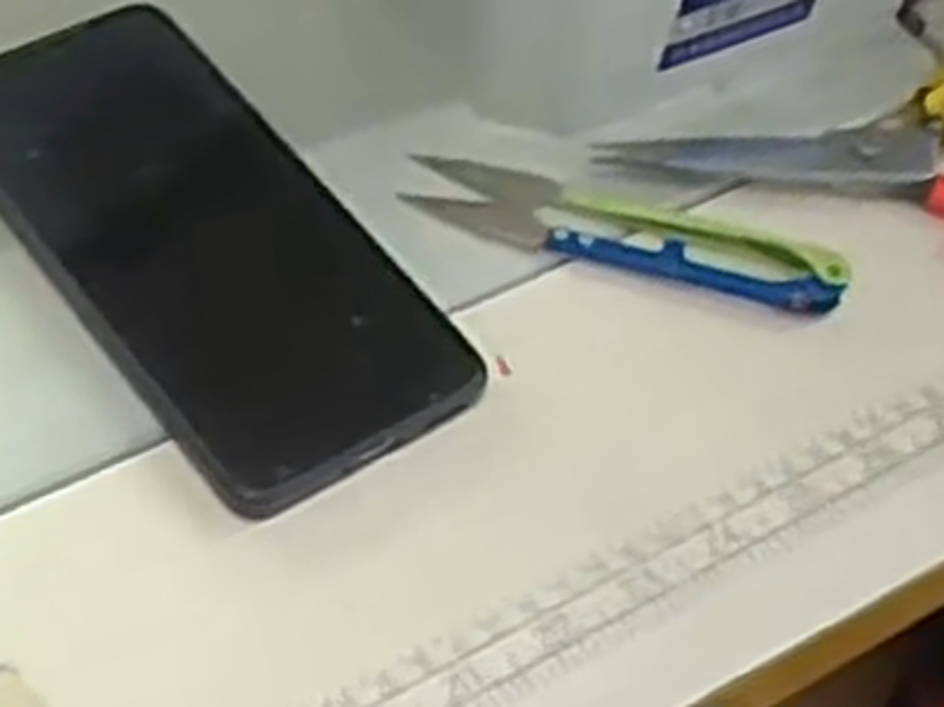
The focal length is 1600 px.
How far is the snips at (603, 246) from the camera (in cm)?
44.0
